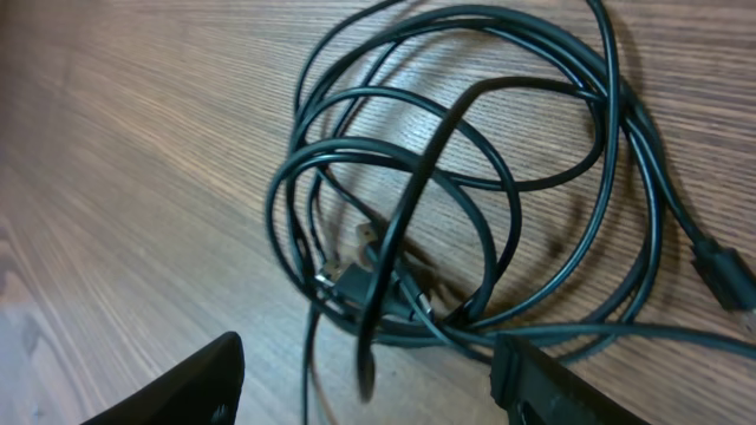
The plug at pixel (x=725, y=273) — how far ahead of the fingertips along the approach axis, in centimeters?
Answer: Looks like 1.6cm.
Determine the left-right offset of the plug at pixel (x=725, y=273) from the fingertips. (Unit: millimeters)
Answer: For the plug at pixel (x=725, y=273): 96mm to the right.
